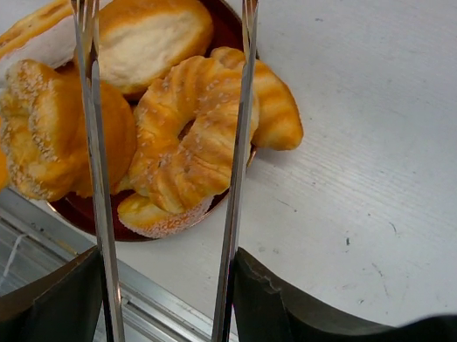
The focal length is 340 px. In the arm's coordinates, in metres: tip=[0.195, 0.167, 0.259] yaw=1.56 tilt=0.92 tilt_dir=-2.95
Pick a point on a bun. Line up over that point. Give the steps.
Bun: pixel (146, 35)
Going straight down, the gripper lands at: (234, 230)
Gap right in the image ~ -0.070 m
Gap up in the image ~ 0.182 m
Image right, in the arm's axes = (cos(yaw), sin(yaw)) = (cos(1.56), sin(1.56)) = (0.011, 1.000)
Image up, in the arm's axes = (-sin(yaw), cos(yaw)) = (-1.000, 0.011)
Move = gap right * image right + gap up * image up = -0.070 * (0.011, 1.000) + 0.182 * (-1.000, 0.011) = (-0.183, -0.068) m
Target = tip + move = (0.195, 0.167) + (-0.183, -0.068) = (0.012, 0.099) m
Length of the move = sqrt((-0.183)**2 + (-0.068)**2) = 0.195 m
Already lined up (within 0.02 m)? 0.195 >= 0.02, so no
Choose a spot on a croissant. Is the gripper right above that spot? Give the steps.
Croissant: pixel (176, 172)
Going straight down, the gripper lands at: (234, 230)
Gap right in the image ~ -0.037 m
Gap up in the image ~ 0.053 m
Image right, in the arm's axes = (cos(yaw), sin(yaw)) = (cos(1.56), sin(1.56)) = (0.011, 1.000)
Image up, in the arm's axes = (-sin(yaw), cos(yaw)) = (-1.000, 0.011)
Move = gap right * image right + gap up * image up = -0.037 * (0.011, 1.000) + 0.053 * (-1.000, 0.011) = (-0.053, -0.036) m
Target = tip + move = (0.195, 0.167) + (-0.053, -0.036) = (0.142, 0.131) m
Length of the move = sqrt((-0.053)**2 + (-0.036)**2) = 0.064 m
Lined up (within 0.02 m)? 0.064 >= 0.02, so no
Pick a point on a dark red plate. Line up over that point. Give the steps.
Dark red plate: pixel (74, 208)
Going straight down, the gripper lands at: (234, 230)
Gap right in the image ~ -0.196 m
Gap up in the image ~ 0.024 m
Image right, in the arm's axes = (cos(yaw), sin(yaw)) = (cos(1.56), sin(1.56)) = (0.011, 1.000)
Image up, in the arm's axes = (-sin(yaw), cos(yaw)) = (-1.000, 0.011)
Move = gap right * image right + gap up * image up = -0.196 * (0.011, 1.000) + 0.024 * (-1.000, 0.011) = (-0.026, -0.196) m
Target = tip + move = (0.195, 0.167) + (-0.026, -0.196) = (0.169, -0.029) m
Length of the move = sqrt((-0.026)**2 + (-0.196)**2) = 0.198 m
Already lined up (within 0.02 m)? 0.198 >= 0.02, so no
